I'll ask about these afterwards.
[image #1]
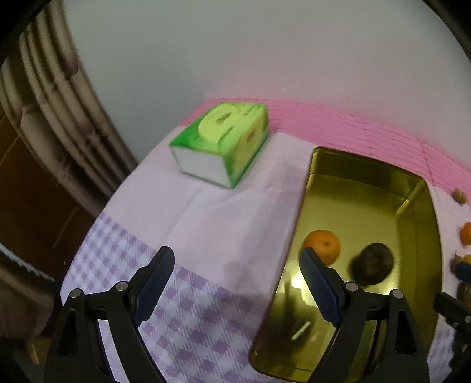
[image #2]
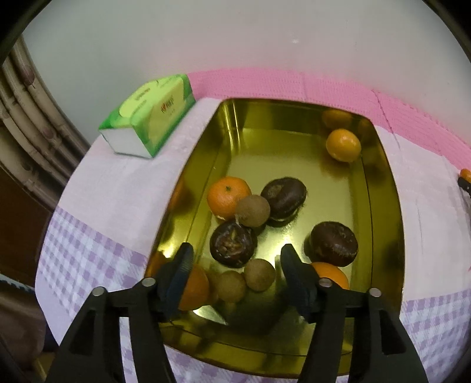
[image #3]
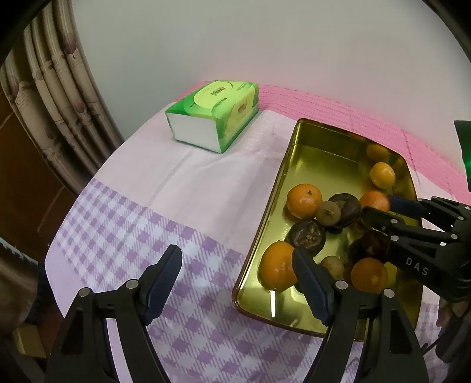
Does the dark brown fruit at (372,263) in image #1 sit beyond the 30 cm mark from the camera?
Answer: no
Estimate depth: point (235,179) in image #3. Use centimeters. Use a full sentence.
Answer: Point (235,179) in image #3 sits 22.2 cm from the camera.
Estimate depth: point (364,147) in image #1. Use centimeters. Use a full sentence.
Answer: The camera sees point (364,147) in image #1 at a depth of 25.5 cm.
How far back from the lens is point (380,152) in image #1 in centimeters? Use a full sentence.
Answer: The camera is separated from point (380,152) in image #1 by 24.1 cm.
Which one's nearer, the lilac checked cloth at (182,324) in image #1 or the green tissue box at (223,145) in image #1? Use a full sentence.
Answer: Comparing the lilac checked cloth at (182,324) in image #1 and the green tissue box at (223,145) in image #1, the smaller distance from the camera belongs to the lilac checked cloth.
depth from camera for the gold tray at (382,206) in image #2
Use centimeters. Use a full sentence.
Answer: As far as I can tell, the gold tray at (382,206) in image #2 is 12.6 cm from the camera.
